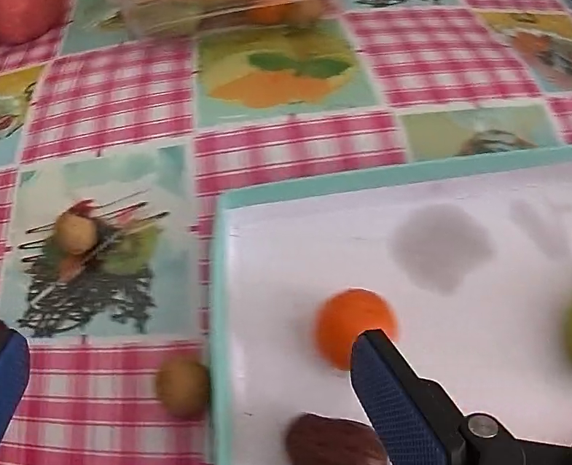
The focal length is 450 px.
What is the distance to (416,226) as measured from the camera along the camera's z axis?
230 mm

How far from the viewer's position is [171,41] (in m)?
0.32

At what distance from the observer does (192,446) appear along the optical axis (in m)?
0.18

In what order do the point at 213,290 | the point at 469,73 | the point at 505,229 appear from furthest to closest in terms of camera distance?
the point at 469,73, the point at 505,229, the point at 213,290

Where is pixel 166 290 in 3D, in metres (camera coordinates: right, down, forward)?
(-0.060, 0.030, 0.219)

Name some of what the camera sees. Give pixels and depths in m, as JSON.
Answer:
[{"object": "white tray", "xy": [408, 172], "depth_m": 0.219}, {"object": "small brown fruit", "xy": [182, 387], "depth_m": 0.176}]

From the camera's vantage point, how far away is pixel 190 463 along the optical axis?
0.18 m

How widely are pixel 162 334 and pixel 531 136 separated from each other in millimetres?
251

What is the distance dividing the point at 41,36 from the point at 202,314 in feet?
1.05

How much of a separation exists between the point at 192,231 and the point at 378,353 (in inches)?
6.06

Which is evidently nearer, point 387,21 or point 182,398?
point 182,398

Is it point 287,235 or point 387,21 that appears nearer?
point 287,235

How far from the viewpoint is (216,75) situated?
0.29m

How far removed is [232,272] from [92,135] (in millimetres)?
136

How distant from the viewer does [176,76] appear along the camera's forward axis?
0.953 ft

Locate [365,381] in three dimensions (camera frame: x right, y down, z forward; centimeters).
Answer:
(2.1, 3.8, 10.9)

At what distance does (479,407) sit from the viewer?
18.3cm

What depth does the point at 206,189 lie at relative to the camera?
0.25 meters
